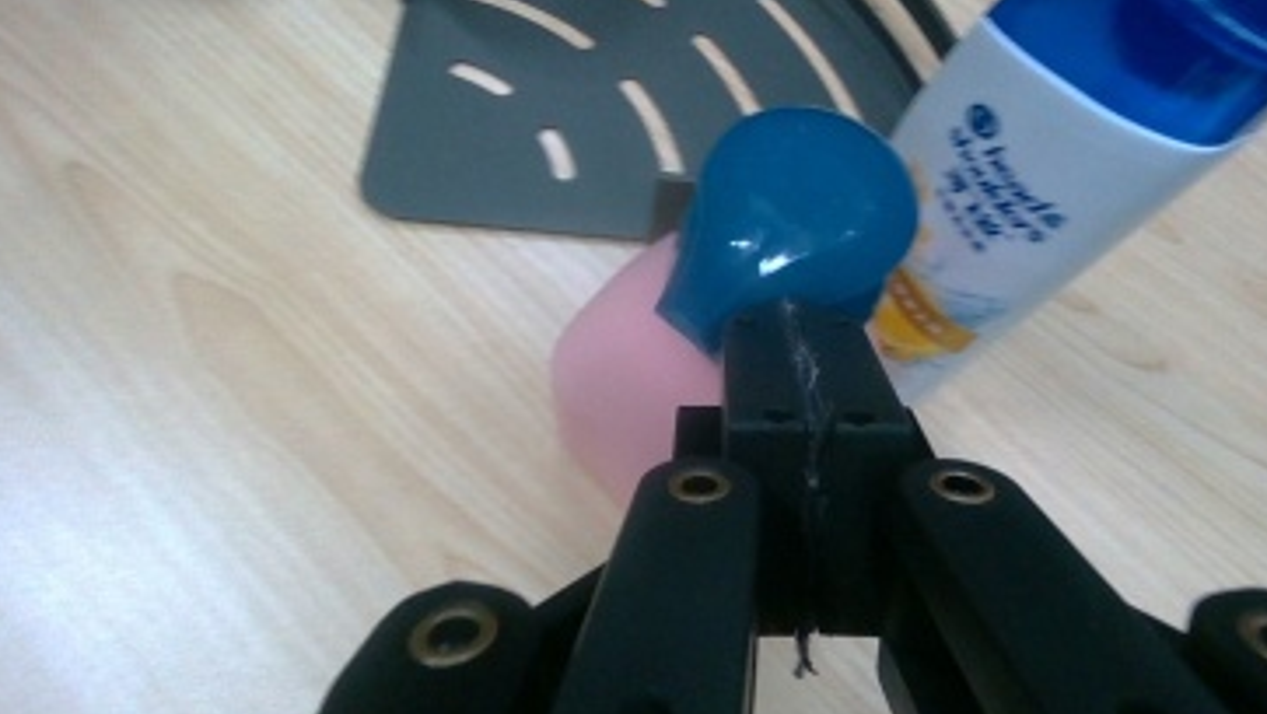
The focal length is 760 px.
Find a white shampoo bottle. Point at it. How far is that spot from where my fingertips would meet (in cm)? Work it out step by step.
Where the fingertips would meet: pixel (769, 376), depth ~ 11.2 cm
White shampoo bottle: pixel (1037, 190), depth ~ 15.5 cm
Forward = object depth - fingertip depth = 15.5 - 11.2 = 4.3 cm
Right of the fingertips ~ 5.8 cm
Down from the fingertips ~ -3.5 cm
Straight-line distance = sqrt(forward**2 + right**2 + down**2) = sqrt(4.3**2 + 5.8**2 + (-3.5)**2) = 8.0 cm
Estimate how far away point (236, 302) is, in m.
0.24
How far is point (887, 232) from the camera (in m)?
0.13
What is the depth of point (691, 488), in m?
0.08
